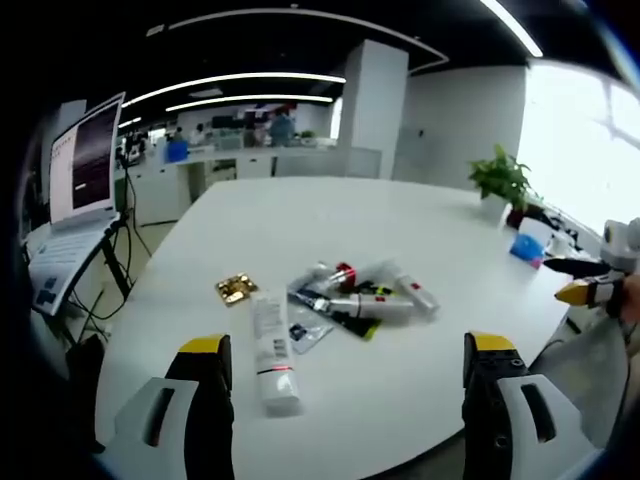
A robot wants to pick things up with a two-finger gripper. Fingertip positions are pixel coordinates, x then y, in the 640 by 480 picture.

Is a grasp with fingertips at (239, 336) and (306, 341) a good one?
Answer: Yes

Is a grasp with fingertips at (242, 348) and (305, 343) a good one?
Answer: Yes

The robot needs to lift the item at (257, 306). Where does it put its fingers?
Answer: [[246, 336], [297, 334]]

